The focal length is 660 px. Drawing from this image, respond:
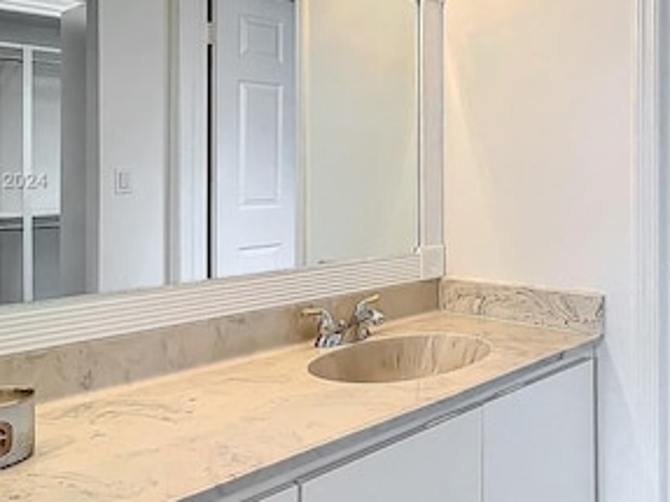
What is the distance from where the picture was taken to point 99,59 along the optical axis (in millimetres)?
1535

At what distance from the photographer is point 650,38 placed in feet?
4.91

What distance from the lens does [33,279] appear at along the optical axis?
57.2 inches

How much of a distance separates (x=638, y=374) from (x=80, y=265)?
4.34 ft

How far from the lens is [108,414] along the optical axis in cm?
139

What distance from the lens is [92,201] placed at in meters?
1.53

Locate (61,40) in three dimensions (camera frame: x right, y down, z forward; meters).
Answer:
(-0.53, -0.44, 1.48)

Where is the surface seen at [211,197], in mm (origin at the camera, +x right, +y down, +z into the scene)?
(-278, -139, 1711)

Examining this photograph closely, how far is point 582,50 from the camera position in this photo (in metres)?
1.65

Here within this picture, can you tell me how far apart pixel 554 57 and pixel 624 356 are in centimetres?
84

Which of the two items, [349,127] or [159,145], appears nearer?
[159,145]

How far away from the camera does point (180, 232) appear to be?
1.65 metres

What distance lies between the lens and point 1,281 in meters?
1.42

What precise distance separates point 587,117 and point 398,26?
2.19 ft

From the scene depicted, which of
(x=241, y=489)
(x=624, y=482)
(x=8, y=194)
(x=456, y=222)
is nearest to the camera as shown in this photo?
(x=241, y=489)

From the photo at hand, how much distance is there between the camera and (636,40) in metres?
1.52

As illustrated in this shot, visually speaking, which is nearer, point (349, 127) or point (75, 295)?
point (75, 295)

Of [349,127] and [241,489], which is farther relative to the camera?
[349,127]

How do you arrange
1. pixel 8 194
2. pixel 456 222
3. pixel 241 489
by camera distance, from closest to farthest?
pixel 241 489 → pixel 8 194 → pixel 456 222

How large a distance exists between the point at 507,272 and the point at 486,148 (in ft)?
1.25

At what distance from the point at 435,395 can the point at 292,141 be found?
33.5 inches

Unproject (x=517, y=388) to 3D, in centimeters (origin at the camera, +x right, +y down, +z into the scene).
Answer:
(42, 31, 150)

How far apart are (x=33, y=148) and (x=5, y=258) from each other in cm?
21
